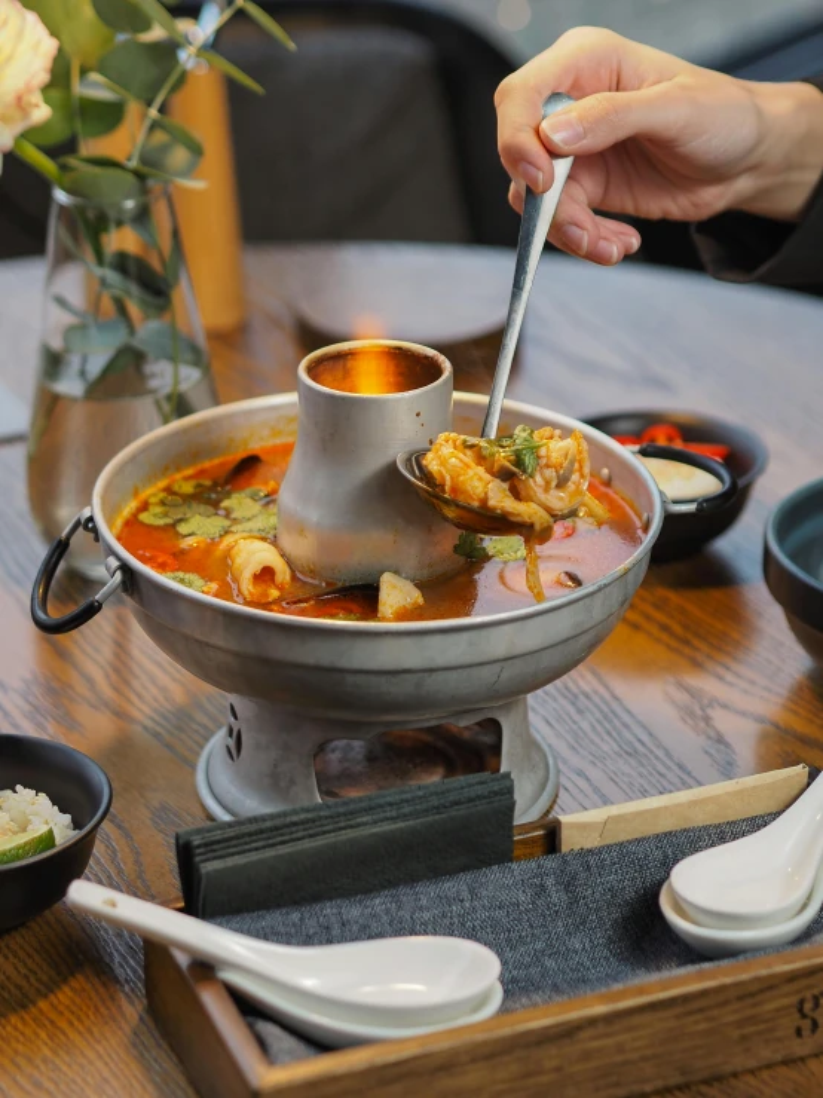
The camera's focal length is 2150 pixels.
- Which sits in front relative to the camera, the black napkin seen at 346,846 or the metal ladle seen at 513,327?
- The black napkin sits closer.
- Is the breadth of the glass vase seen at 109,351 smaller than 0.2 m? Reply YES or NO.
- YES
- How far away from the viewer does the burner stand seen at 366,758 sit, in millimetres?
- Close to 873 mm.
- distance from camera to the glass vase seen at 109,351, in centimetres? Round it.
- It's 102 cm away.
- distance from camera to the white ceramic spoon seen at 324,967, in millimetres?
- Maybe 702 mm.
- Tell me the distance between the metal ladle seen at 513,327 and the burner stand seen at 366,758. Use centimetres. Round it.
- Around 18 cm, point to point.
